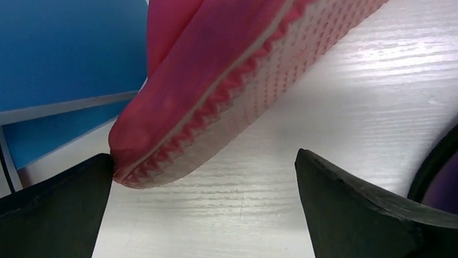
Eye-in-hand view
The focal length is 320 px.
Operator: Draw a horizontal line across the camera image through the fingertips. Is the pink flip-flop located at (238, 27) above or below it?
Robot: Above.
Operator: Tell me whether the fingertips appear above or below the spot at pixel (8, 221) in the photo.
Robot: Above.
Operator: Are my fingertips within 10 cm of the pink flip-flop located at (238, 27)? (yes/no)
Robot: Yes.
